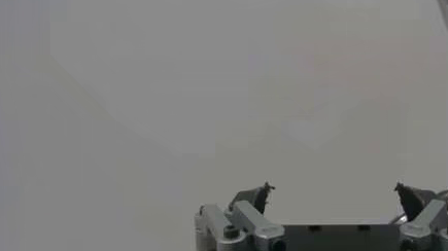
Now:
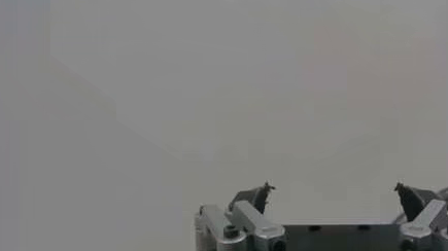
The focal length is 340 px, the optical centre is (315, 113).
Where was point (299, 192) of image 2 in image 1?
[294, 196]
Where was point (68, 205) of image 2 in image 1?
[62, 208]
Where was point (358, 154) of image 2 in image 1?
[353, 158]
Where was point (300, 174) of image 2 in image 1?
[295, 177]
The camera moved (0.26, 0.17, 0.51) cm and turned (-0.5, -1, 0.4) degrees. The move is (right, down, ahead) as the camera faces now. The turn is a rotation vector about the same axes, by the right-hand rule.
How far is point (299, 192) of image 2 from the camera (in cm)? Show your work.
In image 1: (294, 196)
Lens distortion: small
Without the rotation = (294, 196) rotated by (0.5, 1, -0.4) degrees = (301, 193)
Parallax in x = 301 − 299 = 2 px, too small to triangulate
Depth by eye ≈ 61.8 cm
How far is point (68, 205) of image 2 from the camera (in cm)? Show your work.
In image 1: (62, 208)
Lens distortion: small
Without the rotation = (62, 208) rotated by (0.5, 1, -0.4) degrees = (72, 205)
Parallax in x = 72 − 68 = 4 px, too small to triangulate
Depth by eye ≈ 56.4 cm
